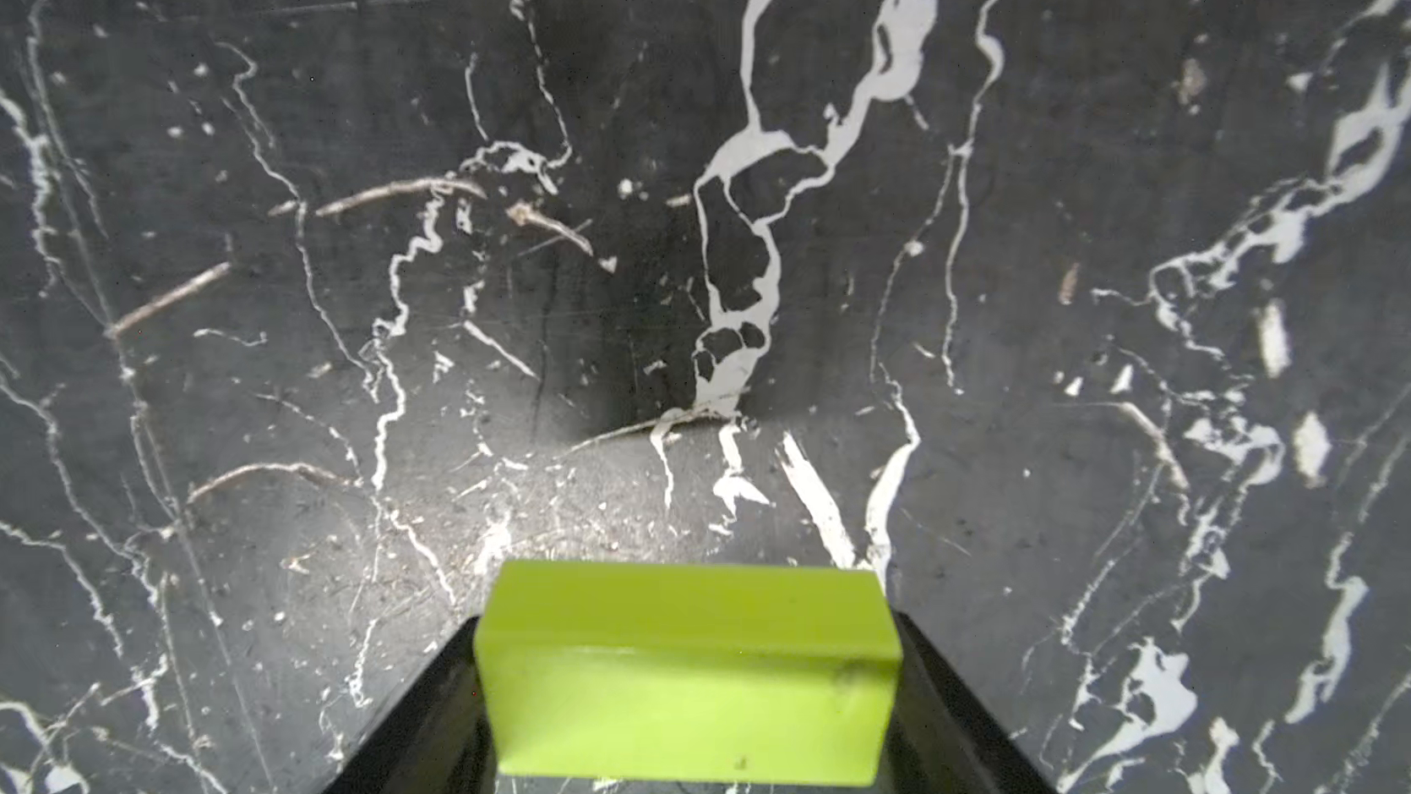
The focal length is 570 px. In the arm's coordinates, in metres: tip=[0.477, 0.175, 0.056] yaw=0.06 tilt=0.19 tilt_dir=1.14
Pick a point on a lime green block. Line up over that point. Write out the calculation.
Lime green block: at (656, 673)
Spot straight below the gripper: (694, 643)
Error right in the picture ≈ -0.007 m
Error up in the picture ≈ 0.007 m, after correcting for the viewing angle (in raw pixels, the point is below the landing spot)
Picture right, in the arm's axes = (cos(yaw), sin(yaw)) = (cos(0.06), sin(0.06)) = (0.998, 0.060)
Picture up, in the arm's axes = (-sin(yaw), cos(yaw)) = (-0.060, 0.998)
Move = error right × picture right + error up × picture up = -0.007 × (0.998, 0.060) + 0.007 × (-0.060, 0.998) = (-0.007, 0.007) m
Goal = tip + move = (0.477, 0.175) + (-0.007, 0.007) = (0.470, 0.182) m
Length of the move = √((-0.007)² + 0.007²) = 0.010 m
Already lined up (within 0.02 m)? 0.010 < 0.02, so yes
